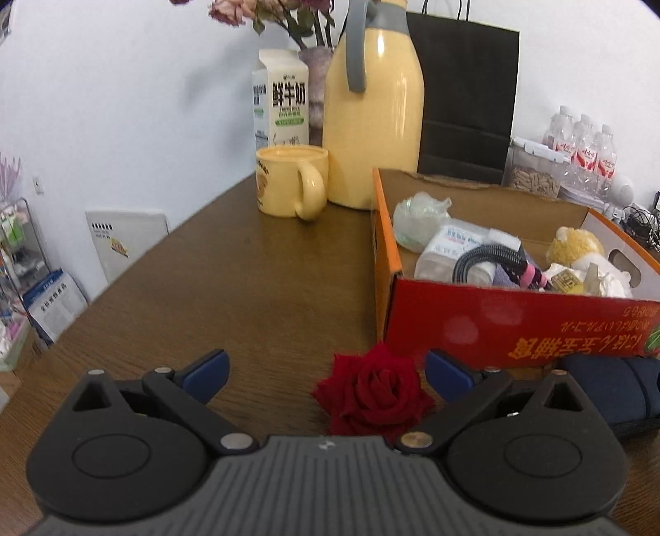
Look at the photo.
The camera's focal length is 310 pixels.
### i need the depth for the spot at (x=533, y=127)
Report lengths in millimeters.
Approximately 488 mm.

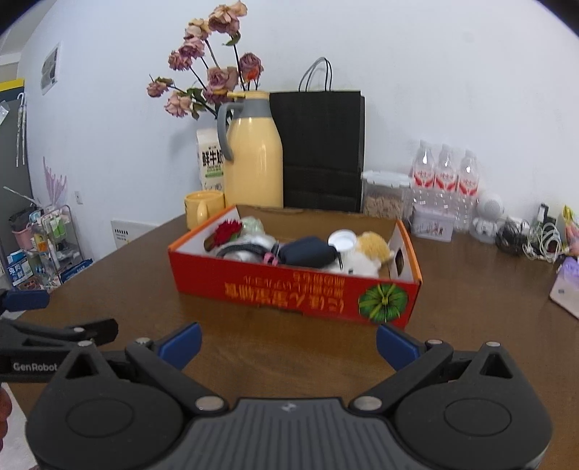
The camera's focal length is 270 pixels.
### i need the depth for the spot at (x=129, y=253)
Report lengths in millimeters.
Approximately 499 mm.

